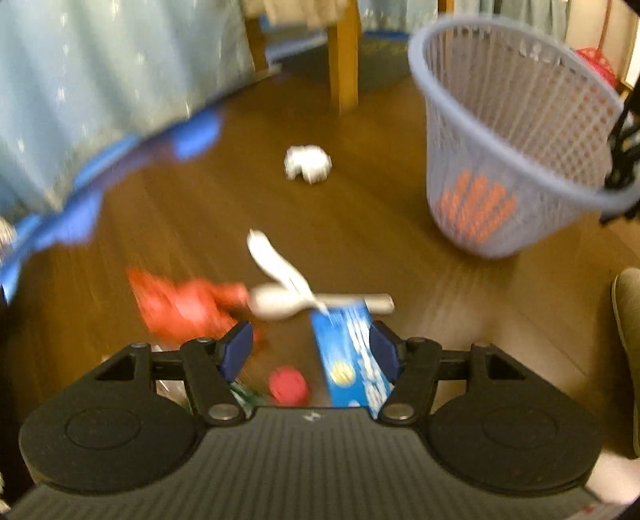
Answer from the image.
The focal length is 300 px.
In this image, is the point at x=385, y=3 over 200 centimeters away from the camera?
no
In this image, is the point at x=384, y=240 over 50 centimeters away from the camera?
no
In this image, is the point at x=371, y=253 over 17 centimeters away from the camera?
yes
In this image, is the point at x=347, y=392 over 31 centimeters away from the camera?
no
In this image, is the point at x=199, y=367 over 16 centimeters away from the camera?
no
In this image, is the point at x=572, y=264 over 20 centimeters away from the camera?
yes
Tell me how far it is between the point at x=385, y=3 and the point at x=371, y=253. Roughly is fine.
95 centimeters
